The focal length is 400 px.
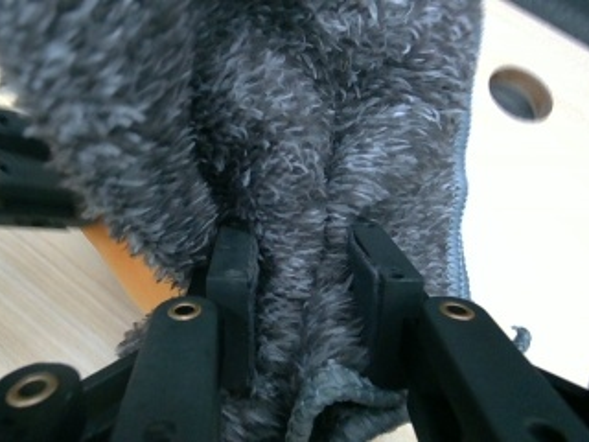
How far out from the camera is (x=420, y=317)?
72 mm

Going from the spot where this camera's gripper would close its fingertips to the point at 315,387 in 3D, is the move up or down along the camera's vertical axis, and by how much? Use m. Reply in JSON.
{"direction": "down", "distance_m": 0.026}

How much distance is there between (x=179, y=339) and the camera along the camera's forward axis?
2.40 inches

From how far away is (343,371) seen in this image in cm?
8.0

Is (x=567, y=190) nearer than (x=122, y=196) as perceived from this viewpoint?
No

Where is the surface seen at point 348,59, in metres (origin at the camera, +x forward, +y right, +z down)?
(0.096, 0.013, -0.038)

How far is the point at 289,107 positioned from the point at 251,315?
4.6 cm

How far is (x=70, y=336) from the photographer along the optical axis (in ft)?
0.62

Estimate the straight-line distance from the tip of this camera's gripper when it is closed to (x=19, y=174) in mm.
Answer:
95

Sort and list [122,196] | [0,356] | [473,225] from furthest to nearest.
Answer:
[473,225] → [0,356] → [122,196]

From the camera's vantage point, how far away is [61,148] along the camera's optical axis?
6.1 centimetres

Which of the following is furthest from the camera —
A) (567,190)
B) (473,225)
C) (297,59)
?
(567,190)

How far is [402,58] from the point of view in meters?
0.10

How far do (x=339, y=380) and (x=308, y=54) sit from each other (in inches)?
2.80

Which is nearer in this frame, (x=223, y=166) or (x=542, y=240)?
(x=223, y=166)

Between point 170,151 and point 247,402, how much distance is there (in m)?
0.06

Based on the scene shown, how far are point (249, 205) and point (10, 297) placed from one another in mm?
172

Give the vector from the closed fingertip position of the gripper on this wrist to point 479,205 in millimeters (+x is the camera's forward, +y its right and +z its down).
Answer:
(156, 119, -17)

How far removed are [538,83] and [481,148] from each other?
8.9 centimetres

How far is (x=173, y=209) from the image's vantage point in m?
0.08

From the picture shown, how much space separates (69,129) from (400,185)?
0.07 m

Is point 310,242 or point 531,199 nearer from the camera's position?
point 310,242

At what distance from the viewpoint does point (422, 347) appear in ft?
0.23

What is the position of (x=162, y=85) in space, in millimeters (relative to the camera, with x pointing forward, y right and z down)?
(66, -22, -23)

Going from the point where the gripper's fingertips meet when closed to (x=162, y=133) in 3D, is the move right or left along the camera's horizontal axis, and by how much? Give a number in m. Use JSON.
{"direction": "left", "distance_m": 0.023}

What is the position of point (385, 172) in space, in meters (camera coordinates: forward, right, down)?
(0.099, 0.022, -0.012)

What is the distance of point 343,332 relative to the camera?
8.5cm
